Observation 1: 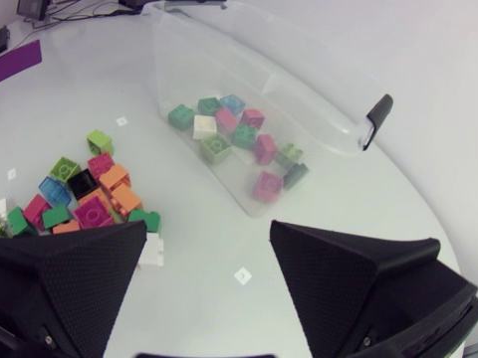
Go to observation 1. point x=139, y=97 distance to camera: 35.2 cm
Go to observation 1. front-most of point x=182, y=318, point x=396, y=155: Point x=182, y=318
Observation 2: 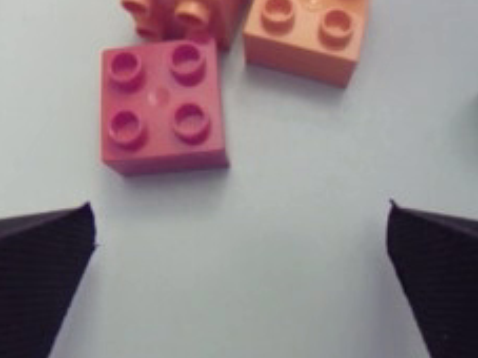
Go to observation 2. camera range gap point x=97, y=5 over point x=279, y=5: 2.4 cm
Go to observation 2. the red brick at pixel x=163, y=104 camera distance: 11.8 cm
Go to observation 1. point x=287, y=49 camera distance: 28.8 cm
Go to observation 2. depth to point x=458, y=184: 13.0 cm
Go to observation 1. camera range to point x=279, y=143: 17.7 cm
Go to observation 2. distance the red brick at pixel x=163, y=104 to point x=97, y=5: 5.5 cm
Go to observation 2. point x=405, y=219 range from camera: 9.8 cm
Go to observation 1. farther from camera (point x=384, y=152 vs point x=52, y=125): Point x=384, y=152
